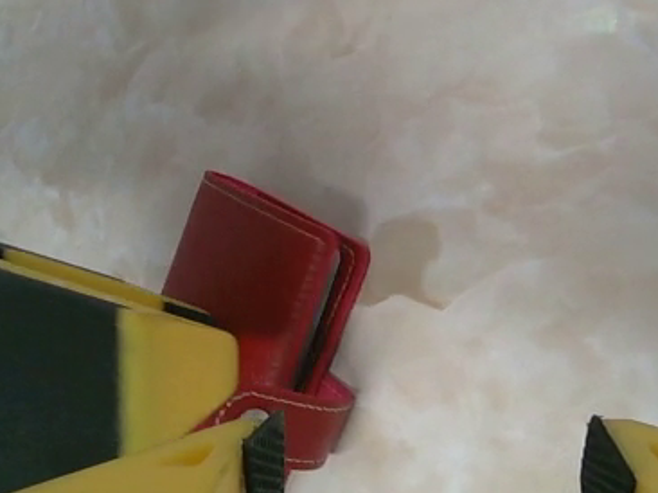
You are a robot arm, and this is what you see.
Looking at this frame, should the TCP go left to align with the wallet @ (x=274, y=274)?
yes
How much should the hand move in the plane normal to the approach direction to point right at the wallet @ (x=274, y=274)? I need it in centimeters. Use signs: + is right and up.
-4.6, -4.2
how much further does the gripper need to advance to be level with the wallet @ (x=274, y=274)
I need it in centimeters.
11.0
